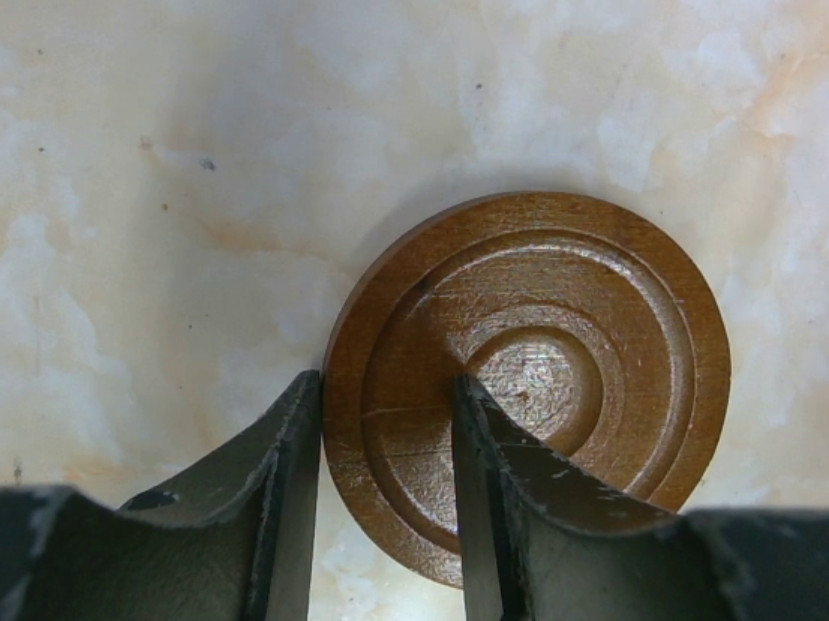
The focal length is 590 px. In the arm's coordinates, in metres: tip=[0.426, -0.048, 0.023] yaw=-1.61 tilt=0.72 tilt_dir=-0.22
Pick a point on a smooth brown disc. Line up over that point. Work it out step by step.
Smooth brown disc: at (555, 296)
Going straight down, the gripper lands at: (389, 388)
Gap right in the image ≈ 0.041 m
Gap up in the image ≈ 0.024 m
Image right, in the arm's axes = (cos(yaw), sin(yaw)) = (cos(-1.61), sin(-1.61)) = (-0.039, -0.999)
Image up, in the arm's axes = (-sin(yaw), cos(yaw)) = (0.999, -0.039)
Move = gap right · image right + gap up · image up = 0.041 · (-0.039, -0.999) + 0.024 · (0.999, -0.039) = (0.022, -0.042) m
Target = tip + move = (0.426, -0.048) + (0.022, -0.042) = (0.448, -0.090) m
Length of the move = √(0.022² + (-0.042)²) = 0.047 m
Lined up to begin with (within 0.02 m)? 0.047 ≥ 0.02, so no
